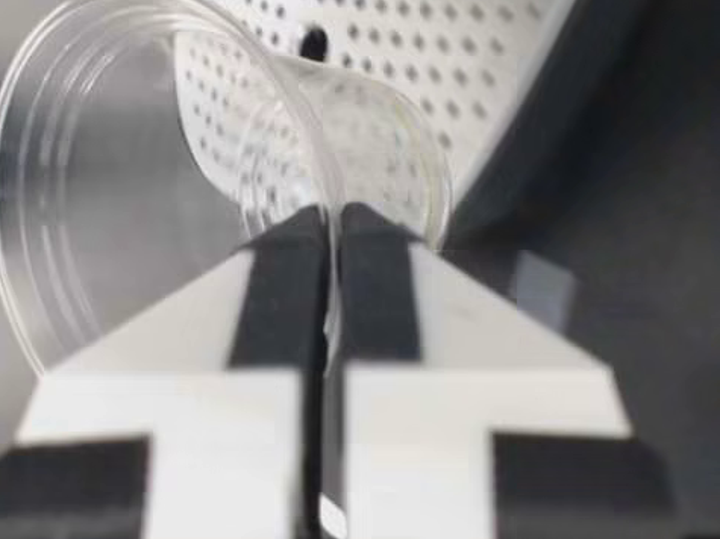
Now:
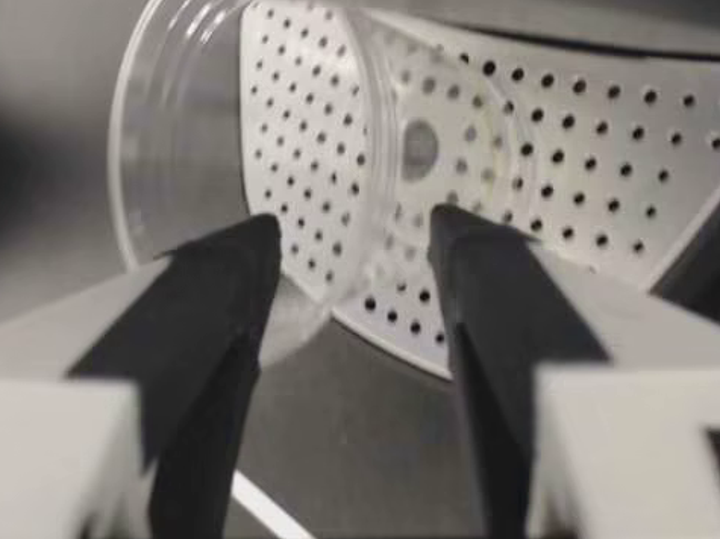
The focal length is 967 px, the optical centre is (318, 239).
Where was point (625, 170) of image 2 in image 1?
[472, 48]
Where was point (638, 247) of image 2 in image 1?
[483, 113]
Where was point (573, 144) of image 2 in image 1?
[431, 29]
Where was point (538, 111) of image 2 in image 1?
[406, 6]
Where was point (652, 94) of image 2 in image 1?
out of view
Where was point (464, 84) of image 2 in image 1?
out of view
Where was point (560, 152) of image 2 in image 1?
[422, 39]
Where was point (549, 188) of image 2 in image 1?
[416, 73]
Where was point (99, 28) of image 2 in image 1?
out of view
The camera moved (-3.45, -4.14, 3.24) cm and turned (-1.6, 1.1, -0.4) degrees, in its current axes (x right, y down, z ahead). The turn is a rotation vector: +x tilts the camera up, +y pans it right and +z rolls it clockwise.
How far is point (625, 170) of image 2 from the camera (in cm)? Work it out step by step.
Match in image 1: (472, 48)
Lens distortion: small
With the camera's turn undone = (472, 48) rotated by (1.6, -1.1, 0.4) degrees = (455, 21)
Shift in x = 455 - 625 = -170 px
Pixels from centre = 455 - 318 = 137 px
Depth = (focal length * move right - pixels from centre * move ahead) / shift = (967 * (-3.45) - 137 * 3.24) / (-170) = (-3336.15 - 443.88) / (-170) = -3780.03 / (-170) = 22.2 cm
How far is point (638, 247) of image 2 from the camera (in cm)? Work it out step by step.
Match in image 1: (483, 113)
Lens distortion: small
With the camera's turn undone = (483, 113) rotated by (1.6, -1.1, 0.4) degrees = (466, 87)
Shift in x = 466 - 638 = -172 px
Pixels from centre = 466 - 318 = 148 px
Depth = (focal length * move right - pixels from centre * move ahead) / shift = (967 * (-3.45) - 148 * 3.24) / (-172) = (-3336.15 - 479.52) / (-172) = -3815.67 / (-172) = 22.2 cm
